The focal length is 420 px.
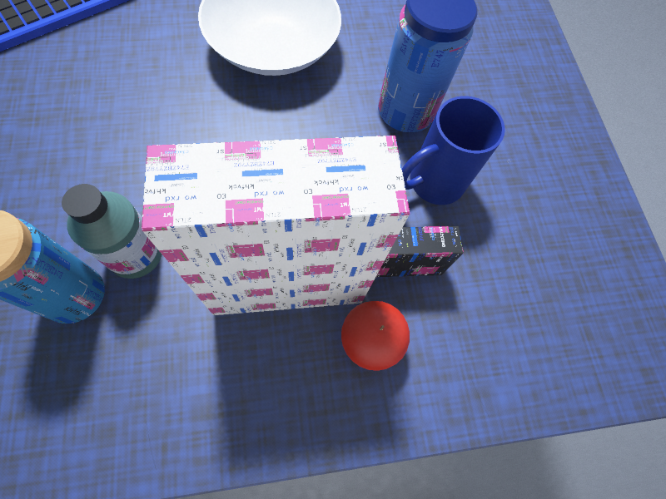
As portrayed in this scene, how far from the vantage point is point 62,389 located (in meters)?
0.397

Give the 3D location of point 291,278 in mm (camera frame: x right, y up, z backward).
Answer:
(-33, -23, -344)

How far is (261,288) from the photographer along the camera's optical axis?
0.361m

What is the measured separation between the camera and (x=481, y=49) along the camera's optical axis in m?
0.599

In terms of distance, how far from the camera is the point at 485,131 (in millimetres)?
447

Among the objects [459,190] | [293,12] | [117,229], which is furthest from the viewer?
[293,12]

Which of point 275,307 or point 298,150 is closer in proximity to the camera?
point 298,150

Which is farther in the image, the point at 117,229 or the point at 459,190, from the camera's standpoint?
the point at 459,190

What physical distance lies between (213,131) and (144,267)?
188 millimetres

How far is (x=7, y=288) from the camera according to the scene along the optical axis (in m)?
0.311

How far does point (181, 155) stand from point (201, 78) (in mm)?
341

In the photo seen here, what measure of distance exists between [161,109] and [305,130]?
0.178 metres

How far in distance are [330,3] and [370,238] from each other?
1.358 feet

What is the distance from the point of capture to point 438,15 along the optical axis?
40.0 cm

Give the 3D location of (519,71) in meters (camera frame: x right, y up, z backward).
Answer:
(0.259, 0.248, -0.589)

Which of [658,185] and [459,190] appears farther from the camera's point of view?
[658,185]

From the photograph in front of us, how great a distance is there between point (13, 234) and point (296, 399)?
10.63 inches

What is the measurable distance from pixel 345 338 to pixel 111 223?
22.8 centimetres

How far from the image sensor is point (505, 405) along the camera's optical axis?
0.421m

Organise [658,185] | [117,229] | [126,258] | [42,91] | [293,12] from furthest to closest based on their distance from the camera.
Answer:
[658,185] → [293,12] → [42,91] → [126,258] → [117,229]

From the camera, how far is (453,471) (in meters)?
1.130

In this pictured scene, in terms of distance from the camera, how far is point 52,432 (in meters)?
0.383

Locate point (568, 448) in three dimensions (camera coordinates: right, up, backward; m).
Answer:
(0.652, -0.553, -1.173)
